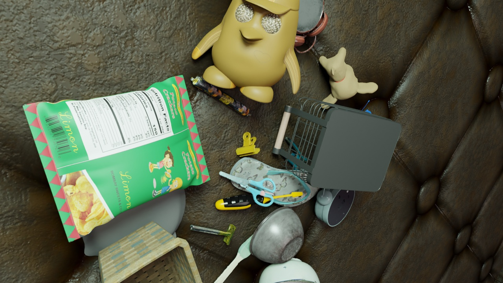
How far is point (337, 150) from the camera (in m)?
0.72
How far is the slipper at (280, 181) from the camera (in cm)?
82.1
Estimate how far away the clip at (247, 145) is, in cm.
75.3
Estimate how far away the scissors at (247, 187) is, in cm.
75.2
